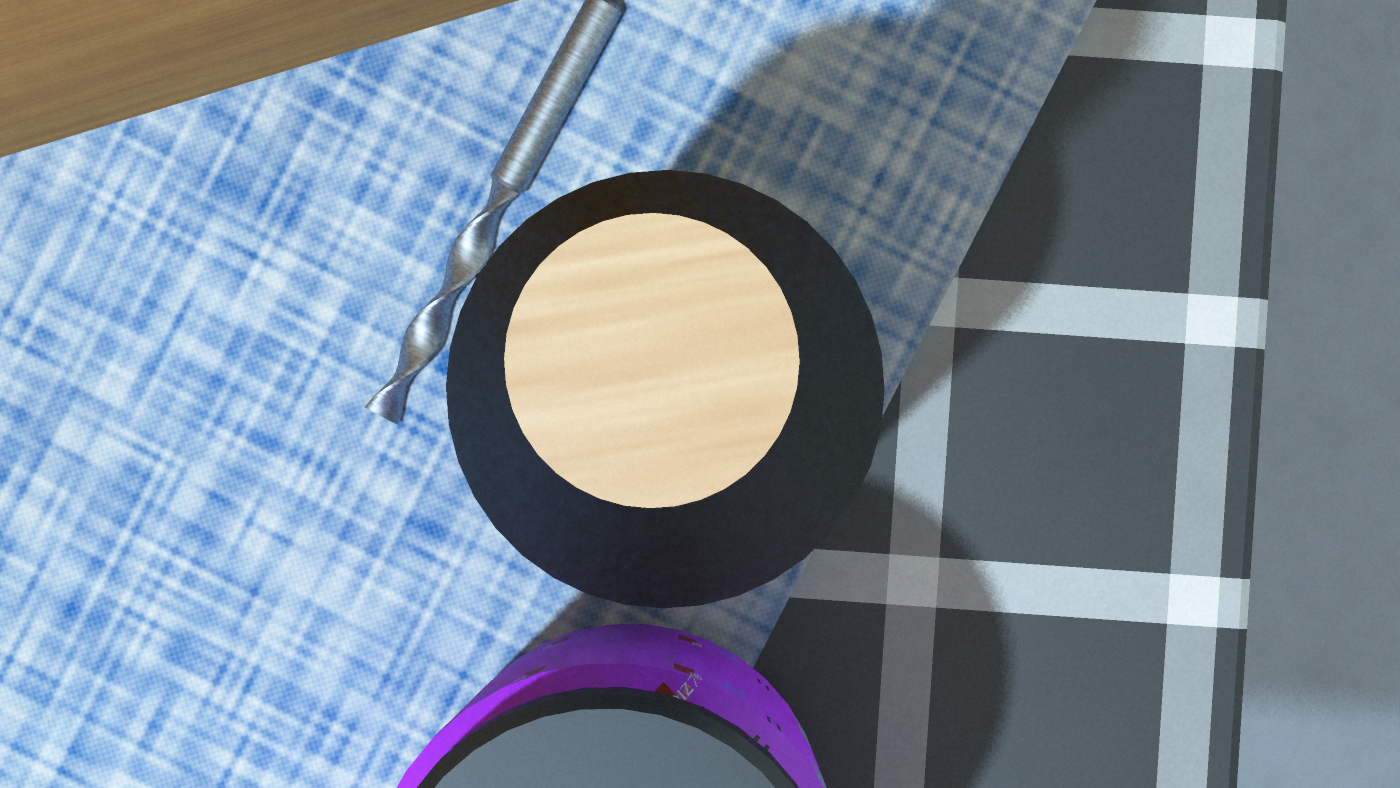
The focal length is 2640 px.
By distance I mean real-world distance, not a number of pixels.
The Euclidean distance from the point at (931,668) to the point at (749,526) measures 7 in.
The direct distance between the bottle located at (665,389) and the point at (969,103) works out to 10 in.
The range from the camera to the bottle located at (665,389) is 11 in.
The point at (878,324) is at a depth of 20 in.
